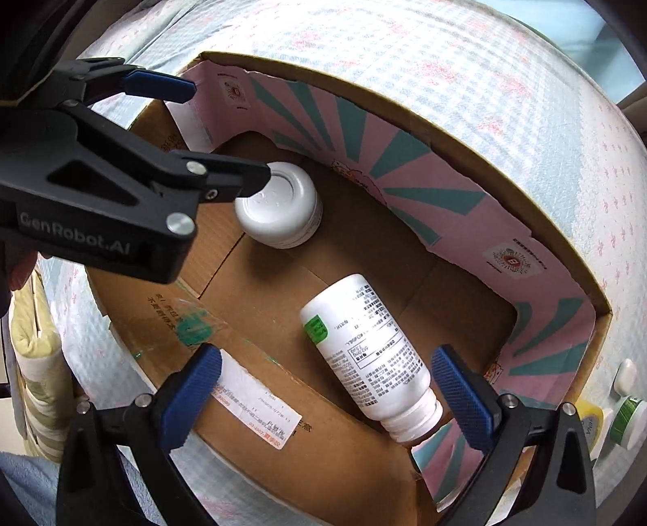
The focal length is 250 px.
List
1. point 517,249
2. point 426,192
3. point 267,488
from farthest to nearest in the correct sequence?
point 426,192
point 517,249
point 267,488

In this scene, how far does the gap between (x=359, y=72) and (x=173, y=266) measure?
0.868 ft

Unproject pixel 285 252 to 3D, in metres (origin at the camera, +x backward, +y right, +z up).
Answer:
(-0.190, -0.029, 0.008)

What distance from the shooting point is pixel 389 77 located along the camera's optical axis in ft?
0.657

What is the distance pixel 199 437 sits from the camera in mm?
82

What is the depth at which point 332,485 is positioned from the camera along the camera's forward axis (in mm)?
89

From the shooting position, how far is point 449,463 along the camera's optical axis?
10.0cm

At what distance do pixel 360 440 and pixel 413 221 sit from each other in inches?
5.85

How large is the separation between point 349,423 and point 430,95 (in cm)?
29.2

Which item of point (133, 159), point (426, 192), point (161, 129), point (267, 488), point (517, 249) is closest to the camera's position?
point (133, 159)

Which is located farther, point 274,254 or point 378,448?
point 274,254

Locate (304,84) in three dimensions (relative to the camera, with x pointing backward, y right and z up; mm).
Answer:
(-110, -10, 97)

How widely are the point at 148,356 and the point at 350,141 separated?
0.536 feet

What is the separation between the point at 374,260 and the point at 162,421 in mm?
159

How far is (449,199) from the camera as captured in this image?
11.0 cm

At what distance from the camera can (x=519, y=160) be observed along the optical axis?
0.544 feet

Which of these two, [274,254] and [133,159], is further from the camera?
[274,254]

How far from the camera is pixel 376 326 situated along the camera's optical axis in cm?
13.2

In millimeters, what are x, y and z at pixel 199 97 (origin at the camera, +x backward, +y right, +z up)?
(-150, -100, 135)

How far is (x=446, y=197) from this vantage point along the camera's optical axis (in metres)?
0.111

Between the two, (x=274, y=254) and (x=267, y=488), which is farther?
(x=274, y=254)

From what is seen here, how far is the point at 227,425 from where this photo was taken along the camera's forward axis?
9.5cm

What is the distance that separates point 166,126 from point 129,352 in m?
0.165
